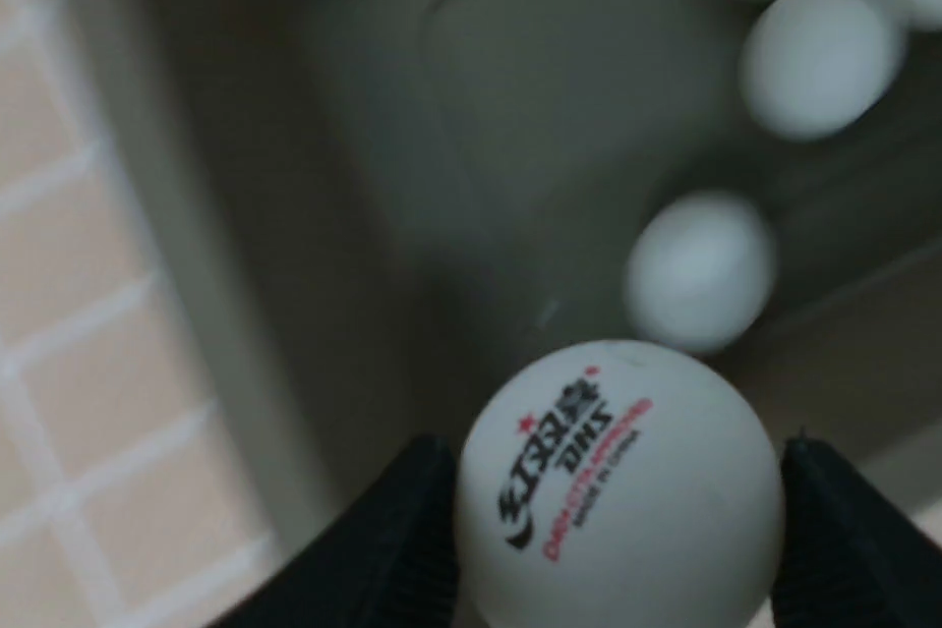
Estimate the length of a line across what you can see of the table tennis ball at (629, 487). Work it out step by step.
True size ≈ 3.6 cm
Edge pixels: (458, 487), (781, 487)
Apparent size = 781 - 458 = 323 px
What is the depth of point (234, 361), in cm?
17.8
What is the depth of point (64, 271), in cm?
26.5
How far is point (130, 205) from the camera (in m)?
0.178
